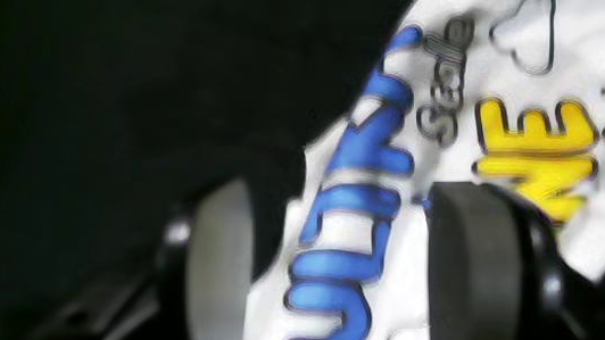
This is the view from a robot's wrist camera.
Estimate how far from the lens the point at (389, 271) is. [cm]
33.9 cm
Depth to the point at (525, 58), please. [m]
0.389 m
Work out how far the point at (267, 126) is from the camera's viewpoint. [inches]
15.0 in
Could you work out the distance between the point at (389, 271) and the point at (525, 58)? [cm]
16.2 cm
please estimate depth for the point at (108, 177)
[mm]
372 mm
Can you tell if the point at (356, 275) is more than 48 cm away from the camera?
no
